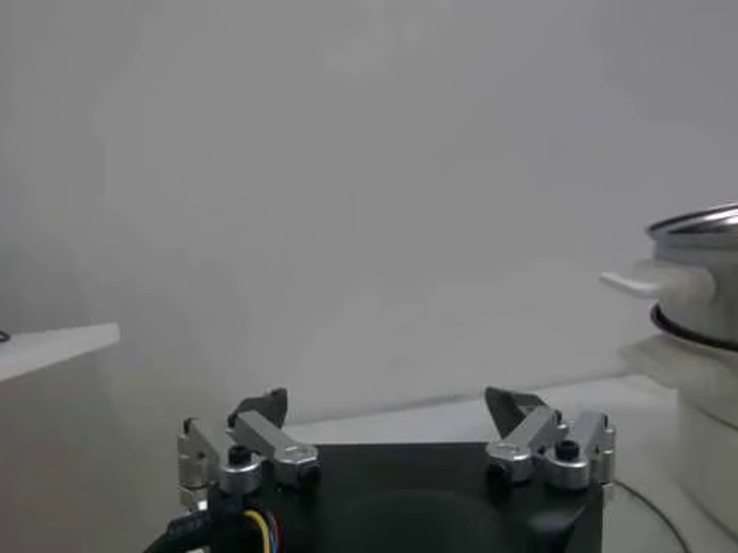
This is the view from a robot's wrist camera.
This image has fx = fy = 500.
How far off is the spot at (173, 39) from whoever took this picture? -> Roughly 65.1 centimeters.
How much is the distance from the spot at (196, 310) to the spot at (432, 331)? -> Looks like 33.4 centimeters.
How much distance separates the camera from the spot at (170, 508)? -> Maybe 74.3 centimeters.
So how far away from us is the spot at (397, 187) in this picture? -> Around 65.9 centimeters.
